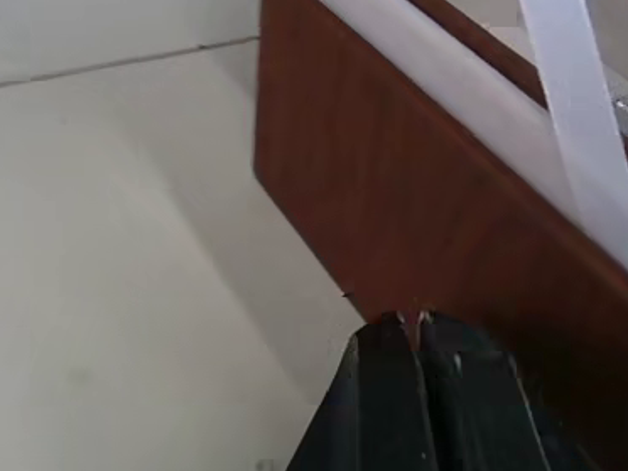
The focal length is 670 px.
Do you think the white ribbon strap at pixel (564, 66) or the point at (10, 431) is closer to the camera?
the white ribbon strap at pixel (564, 66)
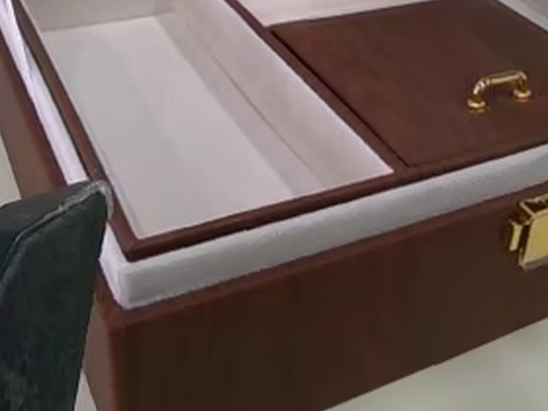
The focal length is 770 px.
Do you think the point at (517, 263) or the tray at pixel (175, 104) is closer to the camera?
the point at (517, 263)
